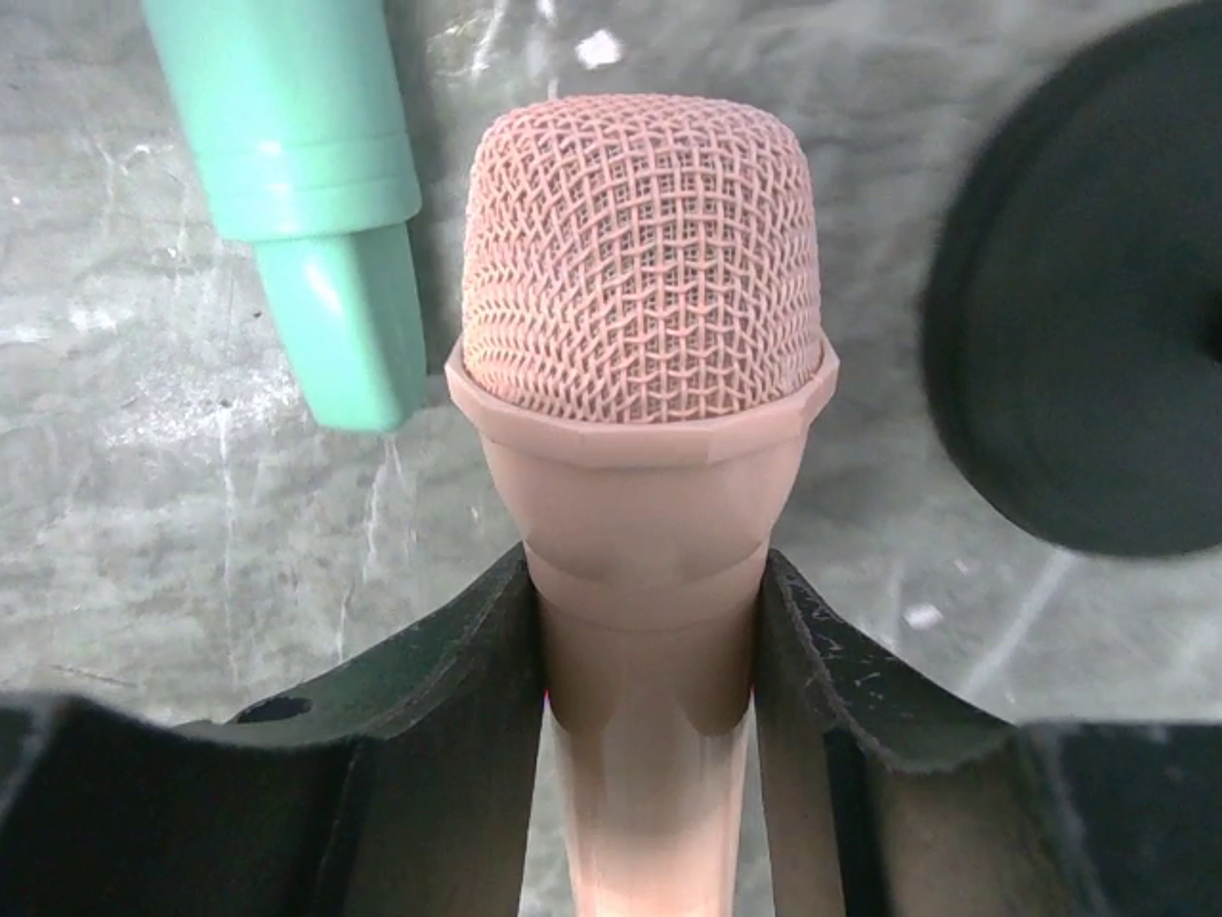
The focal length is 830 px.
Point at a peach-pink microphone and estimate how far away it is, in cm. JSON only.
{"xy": [644, 363], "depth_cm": 9.1}
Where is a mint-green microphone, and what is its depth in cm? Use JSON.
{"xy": [279, 65], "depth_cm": 11.3}
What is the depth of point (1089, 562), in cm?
20.0
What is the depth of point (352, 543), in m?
0.175
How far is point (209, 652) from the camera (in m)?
0.181
